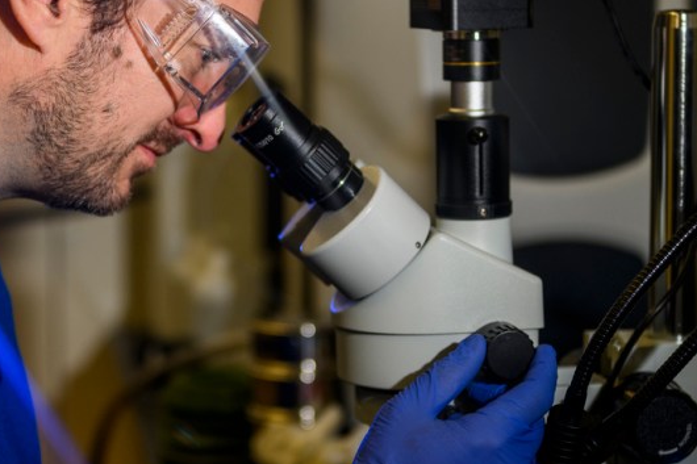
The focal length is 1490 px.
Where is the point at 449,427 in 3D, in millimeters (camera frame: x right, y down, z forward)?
(69, 136, 1054)

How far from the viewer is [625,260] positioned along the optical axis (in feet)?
5.21

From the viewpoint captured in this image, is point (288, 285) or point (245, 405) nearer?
point (245, 405)

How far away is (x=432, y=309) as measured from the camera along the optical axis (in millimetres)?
1069

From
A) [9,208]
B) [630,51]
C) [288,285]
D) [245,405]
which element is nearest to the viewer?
[630,51]

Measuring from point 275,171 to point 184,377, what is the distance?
868 millimetres

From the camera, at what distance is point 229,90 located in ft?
3.92

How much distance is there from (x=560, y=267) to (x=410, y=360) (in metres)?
0.42

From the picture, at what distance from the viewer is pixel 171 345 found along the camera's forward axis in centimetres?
247

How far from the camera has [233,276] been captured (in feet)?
8.11

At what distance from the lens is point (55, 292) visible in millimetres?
2903

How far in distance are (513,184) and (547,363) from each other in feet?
2.01

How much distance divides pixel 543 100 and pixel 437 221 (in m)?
0.55

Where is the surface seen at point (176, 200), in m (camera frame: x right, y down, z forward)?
(-0.31, -0.06, 2.70)

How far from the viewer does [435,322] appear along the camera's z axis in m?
1.07

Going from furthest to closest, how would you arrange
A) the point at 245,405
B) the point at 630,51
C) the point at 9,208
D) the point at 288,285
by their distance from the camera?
the point at 9,208 > the point at 288,285 > the point at 245,405 > the point at 630,51

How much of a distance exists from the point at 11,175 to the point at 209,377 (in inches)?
30.1

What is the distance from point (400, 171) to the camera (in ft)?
5.90

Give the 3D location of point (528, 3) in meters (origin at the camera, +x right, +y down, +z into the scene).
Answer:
(0.13, -0.17, 1.11)

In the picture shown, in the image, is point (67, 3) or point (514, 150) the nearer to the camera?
point (67, 3)

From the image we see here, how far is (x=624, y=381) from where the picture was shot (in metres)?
1.10

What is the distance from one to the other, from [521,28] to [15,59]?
0.38 meters

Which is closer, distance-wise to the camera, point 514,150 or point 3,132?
point 3,132
